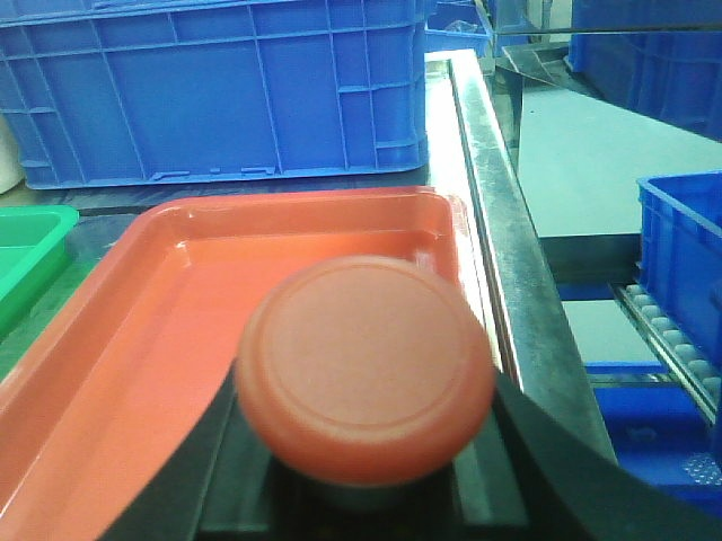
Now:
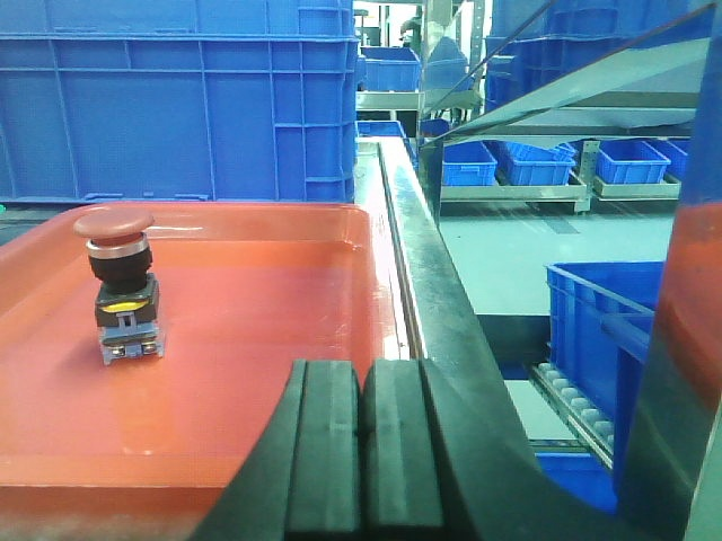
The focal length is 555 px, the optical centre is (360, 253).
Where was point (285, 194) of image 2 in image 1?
[355, 162]
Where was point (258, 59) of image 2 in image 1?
[315, 18]
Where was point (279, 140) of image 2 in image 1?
[344, 106]
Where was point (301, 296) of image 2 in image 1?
hidden
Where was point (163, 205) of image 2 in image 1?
[232, 203]
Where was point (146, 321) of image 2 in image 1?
hidden
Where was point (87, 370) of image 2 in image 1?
hidden
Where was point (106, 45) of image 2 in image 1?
[149, 19]
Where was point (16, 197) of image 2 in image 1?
[86, 182]
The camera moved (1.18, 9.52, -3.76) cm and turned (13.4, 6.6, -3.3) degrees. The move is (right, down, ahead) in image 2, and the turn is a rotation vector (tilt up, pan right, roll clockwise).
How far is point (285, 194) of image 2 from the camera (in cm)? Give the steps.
In image 1: (355, 162)
Lens distortion: small
Corrected for the turn = (355, 162) rotated by (-13.4, -6.6, 3.3) degrees = (292, 291)
Disparity in y = 291 - 194 = 97 px
Pixels from centre = 291 - 253 = 38 px
Depth = (focal length * move down - pixels from centre * move ahead) / disparity = (555 * 9.52 - 38 * (-3.76)) / 97 = (5283.6 - (-142.88)) / 97 = 5426.48 / 97 = 55.9 cm
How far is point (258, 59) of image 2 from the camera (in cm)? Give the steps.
In image 1: (315, 18)
Lens distortion: small
Corrected for the turn = (315, 18) rotated by (-13.4, -6.6, 3.3) degrees = (264, 154)
Disparity in y = 154 - 59 = 95 px
Pixels from centre = 154 - 253 = -99 px
Depth = (focal length * move down - pixels from centre * move ahead) / disparity = (555 * 9.52 - (-99) * (-3.76)) / 95 = (5283.6 - 372.24) / 95 = 4911.36 / 95 = 51.7 cm
